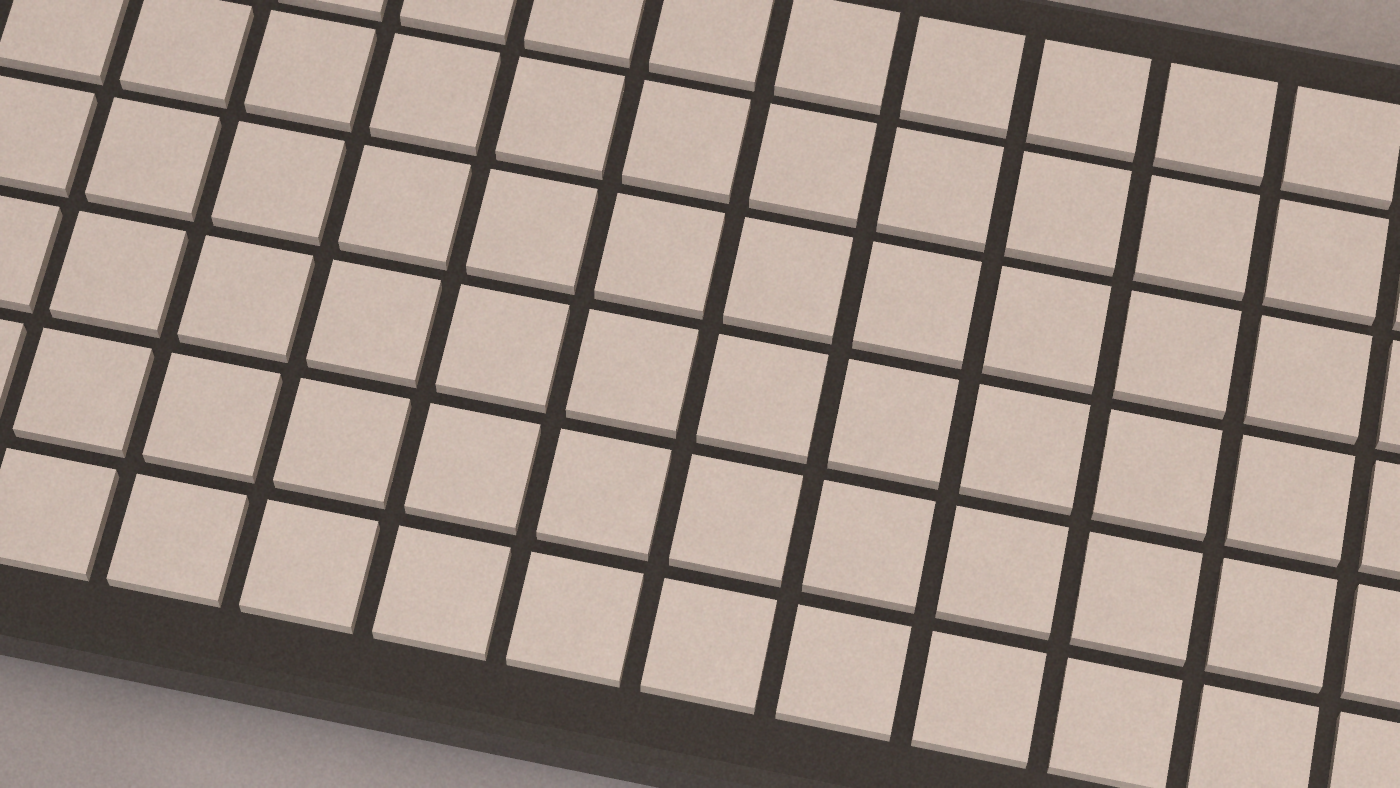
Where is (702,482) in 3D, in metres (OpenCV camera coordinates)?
(0.000, 0.012, 0.490)

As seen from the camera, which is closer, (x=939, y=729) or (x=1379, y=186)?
(x=939, y=729)

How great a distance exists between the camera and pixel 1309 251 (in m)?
0.51

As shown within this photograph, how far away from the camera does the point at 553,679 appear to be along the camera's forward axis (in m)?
0.48

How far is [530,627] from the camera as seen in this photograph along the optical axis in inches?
18.95

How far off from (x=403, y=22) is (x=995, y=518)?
11.7cm

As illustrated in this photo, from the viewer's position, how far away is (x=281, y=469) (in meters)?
0.49

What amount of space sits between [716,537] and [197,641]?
0.07 meters

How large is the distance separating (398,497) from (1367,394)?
0.14 metres

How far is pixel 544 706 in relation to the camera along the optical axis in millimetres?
480

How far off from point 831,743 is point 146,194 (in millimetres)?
129

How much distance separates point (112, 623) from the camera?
1.589 ft

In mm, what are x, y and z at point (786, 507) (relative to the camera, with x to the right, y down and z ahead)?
(12, 16, 489)

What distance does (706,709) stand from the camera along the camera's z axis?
48.0 cm

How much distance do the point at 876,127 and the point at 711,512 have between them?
0.217ft

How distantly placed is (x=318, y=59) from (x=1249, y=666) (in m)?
0.16

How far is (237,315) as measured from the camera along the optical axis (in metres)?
0.50

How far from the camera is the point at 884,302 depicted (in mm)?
501

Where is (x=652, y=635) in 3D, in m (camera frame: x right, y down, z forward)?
(-0.007, 0.033, 0.481)
